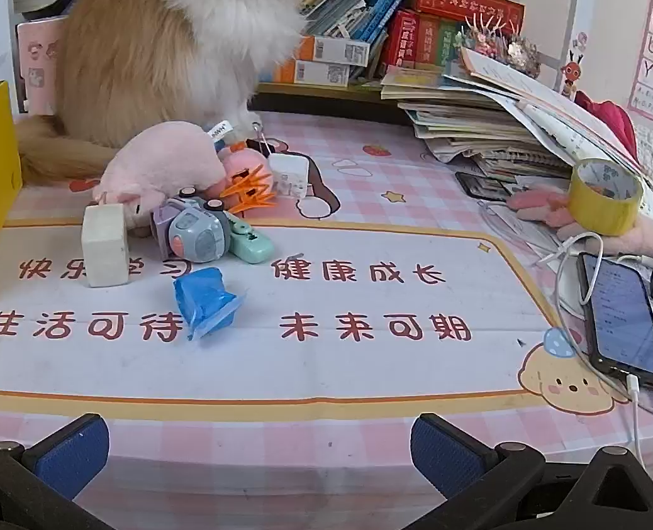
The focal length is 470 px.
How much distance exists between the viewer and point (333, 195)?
1.554ft

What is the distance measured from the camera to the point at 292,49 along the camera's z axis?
532mm

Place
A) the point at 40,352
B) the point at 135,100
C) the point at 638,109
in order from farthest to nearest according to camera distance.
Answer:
the point at 638,109 → the point at 135,100 → the point at 40,352

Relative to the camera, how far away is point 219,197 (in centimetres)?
38.0

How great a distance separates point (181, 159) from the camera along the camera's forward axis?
1.150ft

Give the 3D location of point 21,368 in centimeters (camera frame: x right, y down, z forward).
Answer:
(-17.9, 5.9, 23.0)

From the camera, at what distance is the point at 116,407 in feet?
0.740

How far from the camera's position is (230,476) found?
210mm

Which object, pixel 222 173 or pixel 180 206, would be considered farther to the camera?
pixel 222 173

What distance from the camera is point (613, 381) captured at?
0.303 meters

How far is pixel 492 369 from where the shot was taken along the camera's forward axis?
0.977ft

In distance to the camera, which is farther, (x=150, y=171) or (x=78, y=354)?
(x=150, y=171)

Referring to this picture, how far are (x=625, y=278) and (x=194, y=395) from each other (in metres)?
0.404

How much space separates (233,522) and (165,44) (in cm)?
44.9

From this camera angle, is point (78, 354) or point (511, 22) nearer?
point (78, 354)

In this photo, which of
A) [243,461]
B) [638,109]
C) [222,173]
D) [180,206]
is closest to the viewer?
[243,461]

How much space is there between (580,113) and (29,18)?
88.6cm

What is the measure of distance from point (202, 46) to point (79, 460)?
1.524ft

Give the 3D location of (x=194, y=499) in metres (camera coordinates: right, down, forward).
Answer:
(-0.063, 0.117, 0.206)

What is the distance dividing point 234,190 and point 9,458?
33.0 cm

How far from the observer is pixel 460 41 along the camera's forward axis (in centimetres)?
71.3

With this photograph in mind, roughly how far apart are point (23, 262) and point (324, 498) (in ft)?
0.929

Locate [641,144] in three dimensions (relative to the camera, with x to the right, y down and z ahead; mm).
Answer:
(756, -296, 905)
